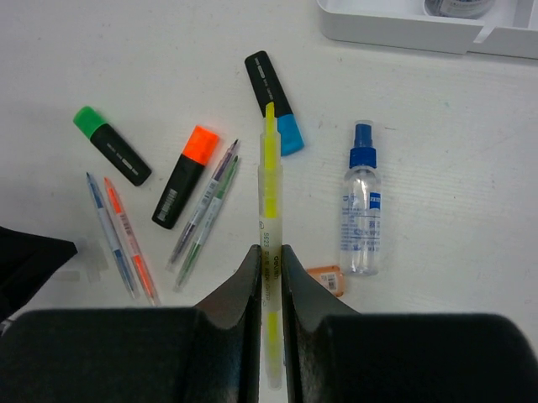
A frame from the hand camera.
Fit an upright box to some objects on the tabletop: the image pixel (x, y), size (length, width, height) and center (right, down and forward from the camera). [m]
- orange highlighter: [192, 162]; [0.103, 0.026, 0.017]; [-0.081, -0.022, 0.326] m
- green highlighter: [91, 123]; [0.106, 0.026, 0.016]; [-0.161, -0.058, 0.348] m

